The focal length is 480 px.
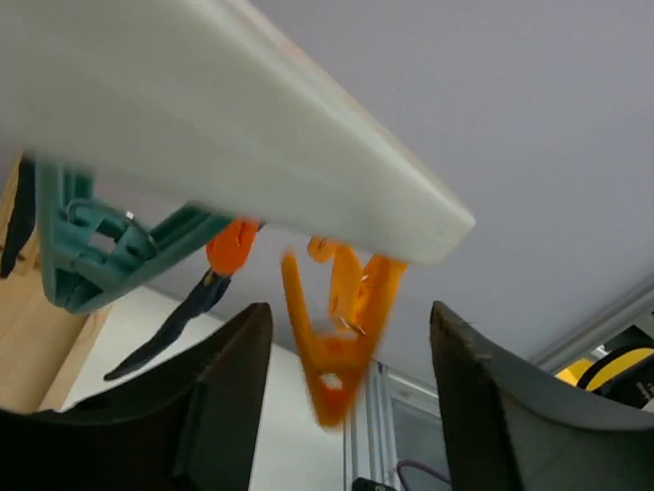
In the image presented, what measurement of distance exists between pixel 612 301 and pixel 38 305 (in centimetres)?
77.3

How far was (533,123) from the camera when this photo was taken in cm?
54.5

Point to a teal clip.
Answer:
[97,252]

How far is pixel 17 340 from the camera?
485 millimetres

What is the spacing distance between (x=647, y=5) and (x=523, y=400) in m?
0.57

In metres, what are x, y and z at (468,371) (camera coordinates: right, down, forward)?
(0.029, 0.025, 0.096)

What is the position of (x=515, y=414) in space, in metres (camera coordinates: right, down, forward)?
(0.027, 0.024, 0.067)

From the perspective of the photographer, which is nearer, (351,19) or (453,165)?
(351,19)

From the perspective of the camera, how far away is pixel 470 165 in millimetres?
574

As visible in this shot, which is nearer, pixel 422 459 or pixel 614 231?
pixel 614 231

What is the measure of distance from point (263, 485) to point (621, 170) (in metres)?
0.57

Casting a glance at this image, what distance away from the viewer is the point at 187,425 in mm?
78

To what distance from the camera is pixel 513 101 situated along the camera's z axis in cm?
52.8

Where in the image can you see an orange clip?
[334,350]

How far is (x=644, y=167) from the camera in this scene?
581 mm

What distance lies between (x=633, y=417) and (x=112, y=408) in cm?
7.3

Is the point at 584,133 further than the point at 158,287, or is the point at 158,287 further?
the point at 158,287

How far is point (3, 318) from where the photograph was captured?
491mm

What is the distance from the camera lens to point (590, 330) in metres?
0.74
